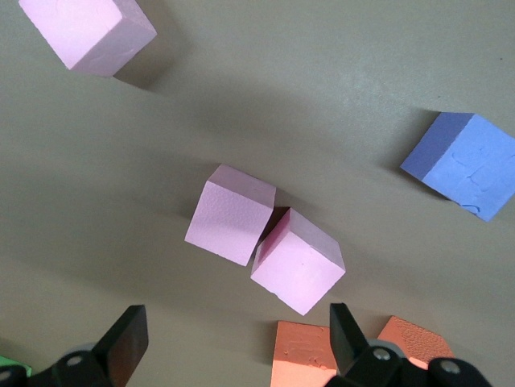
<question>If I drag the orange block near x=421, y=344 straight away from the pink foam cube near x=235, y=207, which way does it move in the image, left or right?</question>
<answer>right</answer>
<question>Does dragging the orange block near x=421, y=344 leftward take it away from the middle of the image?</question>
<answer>no</answer>
